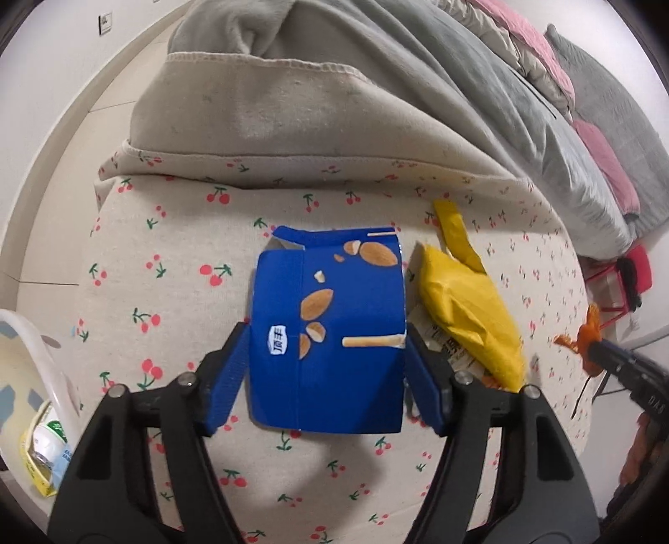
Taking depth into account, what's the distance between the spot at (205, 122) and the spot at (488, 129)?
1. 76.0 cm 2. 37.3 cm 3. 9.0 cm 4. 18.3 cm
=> 4. 18.3 cm
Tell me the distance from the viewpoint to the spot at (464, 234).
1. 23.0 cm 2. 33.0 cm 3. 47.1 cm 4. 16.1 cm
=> 4. 16.1 cm
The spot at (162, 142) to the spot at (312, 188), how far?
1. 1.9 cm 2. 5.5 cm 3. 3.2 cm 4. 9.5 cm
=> 4. 9.5 cm
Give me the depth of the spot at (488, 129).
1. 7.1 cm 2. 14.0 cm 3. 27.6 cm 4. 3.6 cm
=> 2. 14.0 cm
